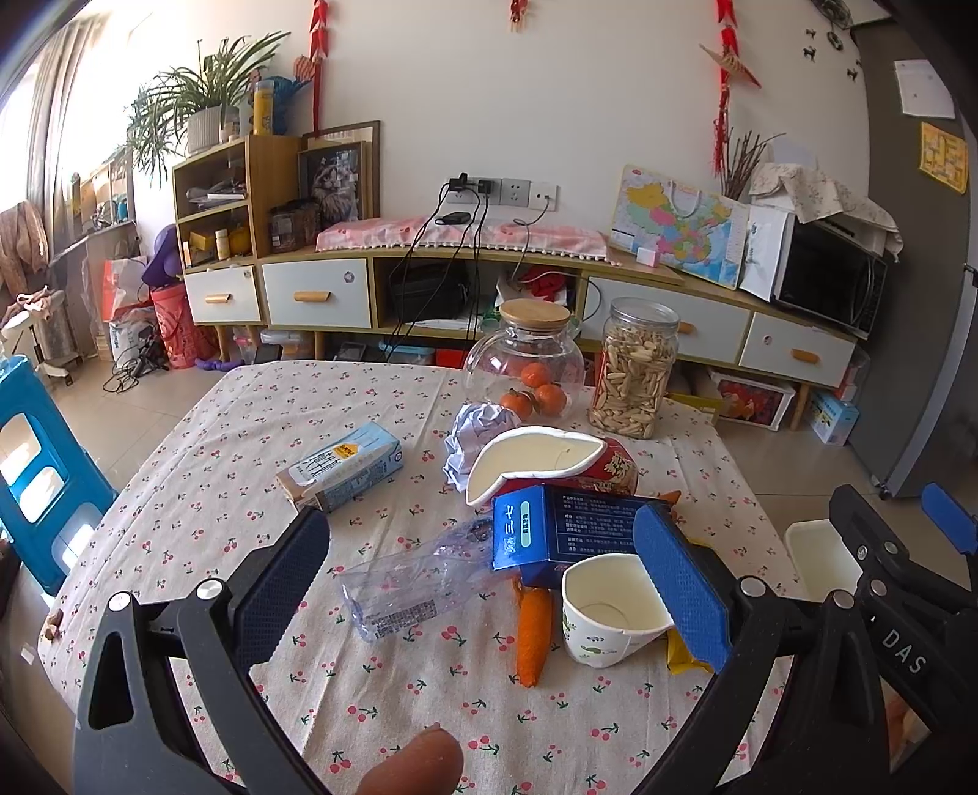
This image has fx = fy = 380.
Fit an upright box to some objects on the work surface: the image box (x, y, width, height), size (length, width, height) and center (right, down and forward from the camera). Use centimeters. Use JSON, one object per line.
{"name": "light blue carton", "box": [277, 422, 126, 90], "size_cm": [11.3, 5.1, 3.7], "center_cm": [-13.7, 7.4, 33.1]}

